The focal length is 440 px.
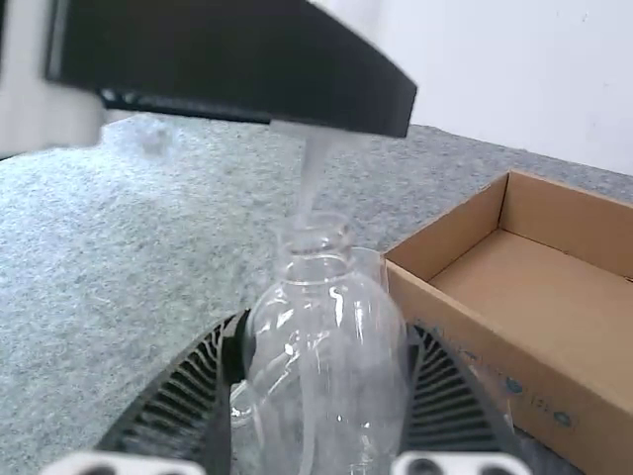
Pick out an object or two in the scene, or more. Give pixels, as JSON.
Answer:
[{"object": "clear bottle", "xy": [321, 346]}]

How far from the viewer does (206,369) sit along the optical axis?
0.339 ft

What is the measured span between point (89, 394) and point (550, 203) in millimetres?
361

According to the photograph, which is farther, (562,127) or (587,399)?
(562,127)

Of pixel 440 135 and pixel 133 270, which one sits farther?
pixel 440 135

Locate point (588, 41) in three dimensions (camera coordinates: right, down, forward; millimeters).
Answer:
(265, -199, 450)

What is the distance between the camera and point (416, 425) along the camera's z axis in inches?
3.44

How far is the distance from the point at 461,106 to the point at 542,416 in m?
0.451

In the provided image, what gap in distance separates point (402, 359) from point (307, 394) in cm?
2.5

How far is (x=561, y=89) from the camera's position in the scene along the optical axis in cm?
49.1

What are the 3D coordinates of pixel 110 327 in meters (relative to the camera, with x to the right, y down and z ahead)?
(-0.164, 0.067, 0.341)

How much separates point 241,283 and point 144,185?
0.233 metres

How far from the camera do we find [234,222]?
1.482ft

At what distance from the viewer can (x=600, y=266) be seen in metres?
0.350

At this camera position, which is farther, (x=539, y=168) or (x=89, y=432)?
(x=539, y=168)

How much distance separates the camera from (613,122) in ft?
1.558

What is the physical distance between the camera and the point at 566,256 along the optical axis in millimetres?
363

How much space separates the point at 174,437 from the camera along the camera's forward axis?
8.4cm
